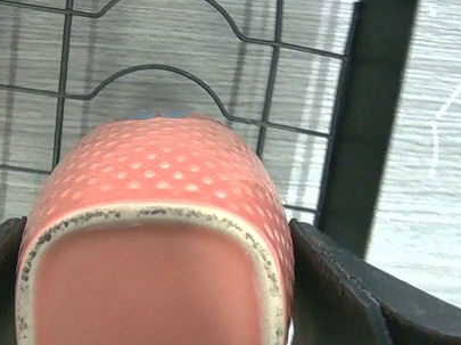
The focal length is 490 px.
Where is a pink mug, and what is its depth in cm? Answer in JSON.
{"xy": [155, 281], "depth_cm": 9.6}
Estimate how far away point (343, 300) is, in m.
0.094
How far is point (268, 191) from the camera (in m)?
0.118
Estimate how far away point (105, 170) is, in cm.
10.6
